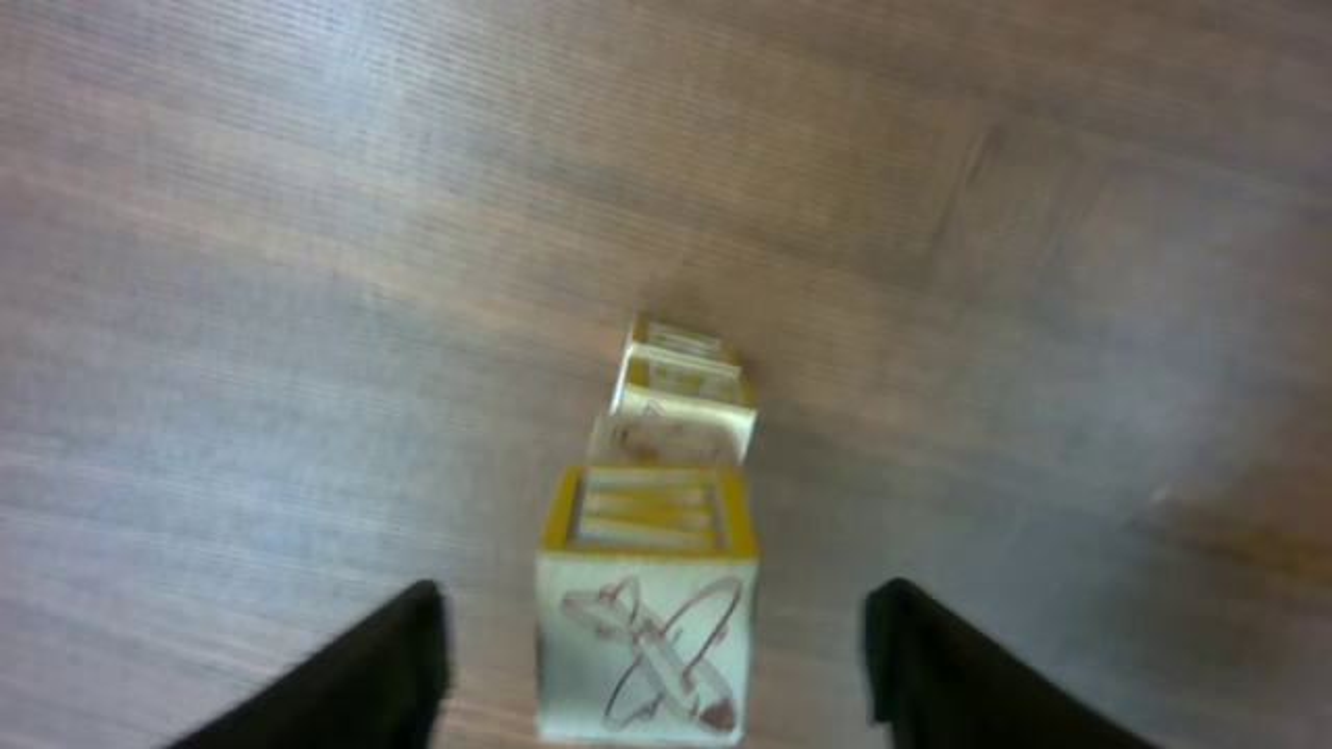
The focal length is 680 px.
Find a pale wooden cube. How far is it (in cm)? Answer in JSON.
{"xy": [639, 602], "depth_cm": 9.1}
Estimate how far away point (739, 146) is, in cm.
18.7
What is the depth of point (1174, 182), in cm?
19.1
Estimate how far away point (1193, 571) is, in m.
0.230
